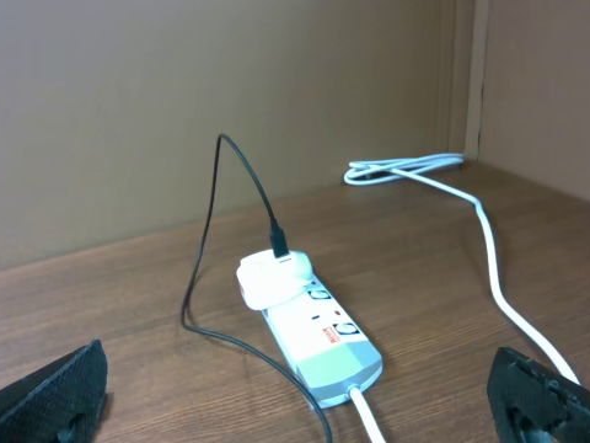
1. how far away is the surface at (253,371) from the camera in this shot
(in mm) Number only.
336
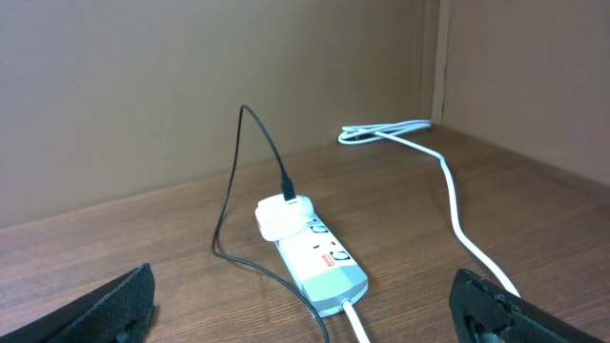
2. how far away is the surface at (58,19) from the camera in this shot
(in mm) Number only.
450
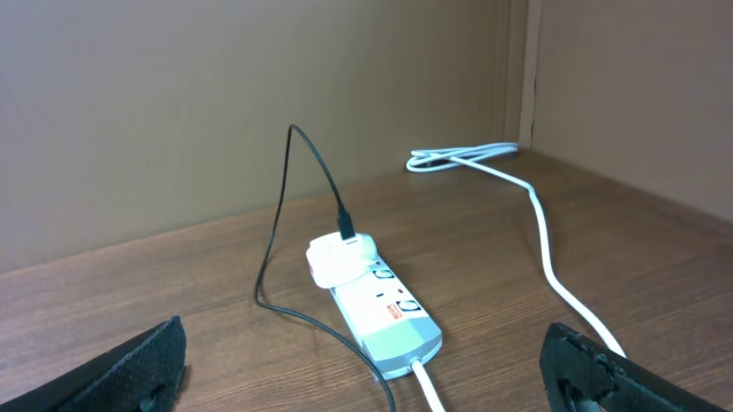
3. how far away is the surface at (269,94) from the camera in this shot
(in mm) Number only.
555
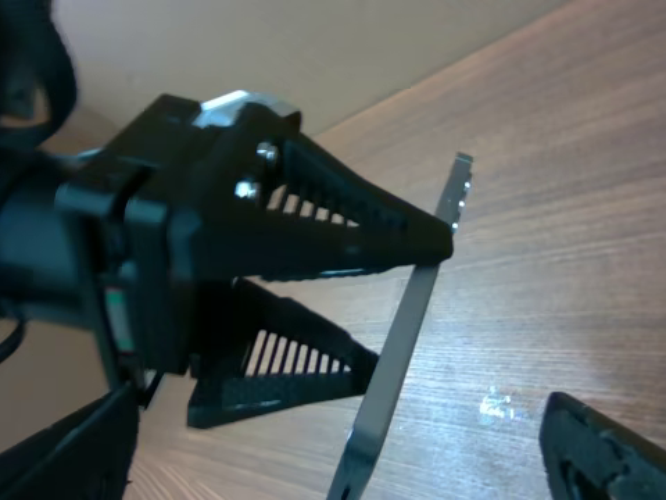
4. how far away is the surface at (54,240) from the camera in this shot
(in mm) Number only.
132
